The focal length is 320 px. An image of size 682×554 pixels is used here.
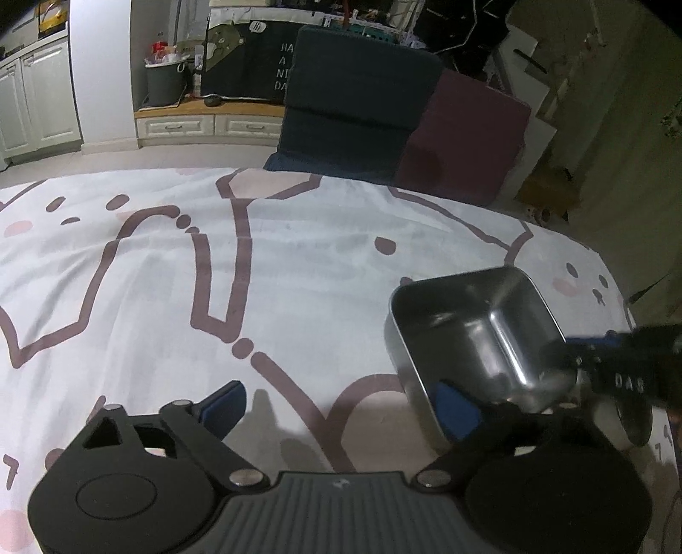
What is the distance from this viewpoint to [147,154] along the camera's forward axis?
4.759ft

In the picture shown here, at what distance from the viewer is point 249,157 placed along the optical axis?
1565mm

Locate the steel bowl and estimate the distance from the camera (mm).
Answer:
[473, 337], 212 mm

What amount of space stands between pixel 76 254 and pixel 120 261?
0.051 meters

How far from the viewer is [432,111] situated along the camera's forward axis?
1.309 meters

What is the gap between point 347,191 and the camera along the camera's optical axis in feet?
1.003

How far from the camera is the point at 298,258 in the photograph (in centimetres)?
24.4

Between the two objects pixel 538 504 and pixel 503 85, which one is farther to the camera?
pixel 503 85

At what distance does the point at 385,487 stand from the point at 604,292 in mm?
475

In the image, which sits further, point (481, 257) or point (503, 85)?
point (503, 85)

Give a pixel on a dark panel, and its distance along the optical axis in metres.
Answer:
(252, 60), 1.257 metres

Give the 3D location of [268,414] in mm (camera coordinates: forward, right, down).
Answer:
(176, -42, 59)

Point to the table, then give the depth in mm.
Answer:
(299, 264), 241 mm

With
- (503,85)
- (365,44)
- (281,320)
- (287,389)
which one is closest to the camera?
(287,389)

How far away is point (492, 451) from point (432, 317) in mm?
150

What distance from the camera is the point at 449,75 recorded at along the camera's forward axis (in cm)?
115.0

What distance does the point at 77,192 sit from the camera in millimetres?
233

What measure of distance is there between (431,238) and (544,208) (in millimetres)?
2428

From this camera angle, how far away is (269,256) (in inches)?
9.36

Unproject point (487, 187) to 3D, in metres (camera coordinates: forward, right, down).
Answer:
(1.762, 0.934, -0.794)
